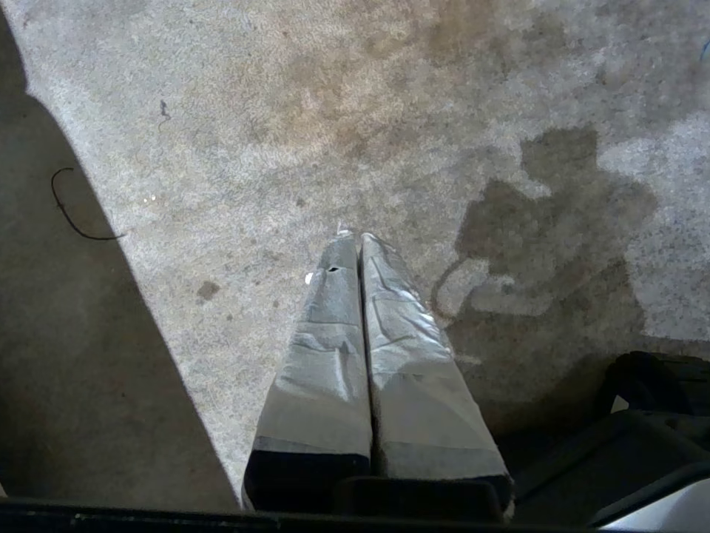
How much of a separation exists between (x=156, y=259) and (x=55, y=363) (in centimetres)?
17.1

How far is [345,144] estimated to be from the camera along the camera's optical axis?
1.577 ft

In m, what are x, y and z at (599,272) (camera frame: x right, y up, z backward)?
(0.252, -0.007, -0.519)

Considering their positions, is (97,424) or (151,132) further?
(97,424)

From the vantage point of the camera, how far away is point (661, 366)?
1.490 ft

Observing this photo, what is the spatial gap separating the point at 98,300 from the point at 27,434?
0.190 meters

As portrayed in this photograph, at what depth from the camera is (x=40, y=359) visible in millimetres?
501

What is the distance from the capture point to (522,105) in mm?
484

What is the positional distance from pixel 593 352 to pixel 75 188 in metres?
0.577

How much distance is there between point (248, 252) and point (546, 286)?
1.033ft

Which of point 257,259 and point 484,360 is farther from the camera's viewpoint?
point 484,360

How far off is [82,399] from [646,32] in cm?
69.2

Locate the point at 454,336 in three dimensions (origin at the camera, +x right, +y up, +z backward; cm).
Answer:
(10.5, -7.6, -52.5)

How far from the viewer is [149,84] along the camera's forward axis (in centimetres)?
45.9

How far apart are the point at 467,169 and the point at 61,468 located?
56.7 centimetres

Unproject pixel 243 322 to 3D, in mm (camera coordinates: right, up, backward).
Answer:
(-122, -61, -506)

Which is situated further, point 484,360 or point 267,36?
point 484,360

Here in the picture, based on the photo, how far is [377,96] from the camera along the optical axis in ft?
1.557

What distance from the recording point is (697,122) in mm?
496

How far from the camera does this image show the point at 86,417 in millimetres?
515

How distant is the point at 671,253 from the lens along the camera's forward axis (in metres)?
0.519
